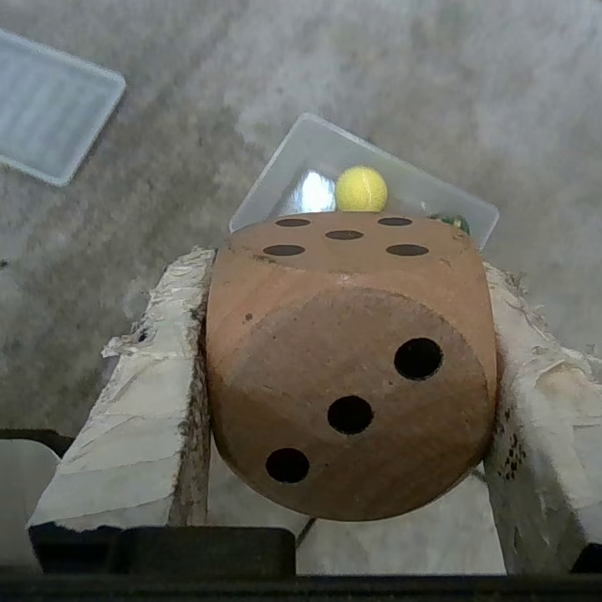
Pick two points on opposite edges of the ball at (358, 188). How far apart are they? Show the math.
Real size ~ 6.2 cm
Endpoints: (335, 188), (386, 188)
Size in pixels = 386 - 335 = 51 px
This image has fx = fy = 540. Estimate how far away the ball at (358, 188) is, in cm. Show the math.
Distance = focal length * real size / size in pixels = 540 * 6.2 / 51 = 65.6 cm
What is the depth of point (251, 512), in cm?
61.1
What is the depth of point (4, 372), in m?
0.67
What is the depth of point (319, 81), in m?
0.75
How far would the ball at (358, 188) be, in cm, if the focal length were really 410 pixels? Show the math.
Distance = focal length * real size / size in pixels = 410 * 6.2 / 51 = 49.8 cm
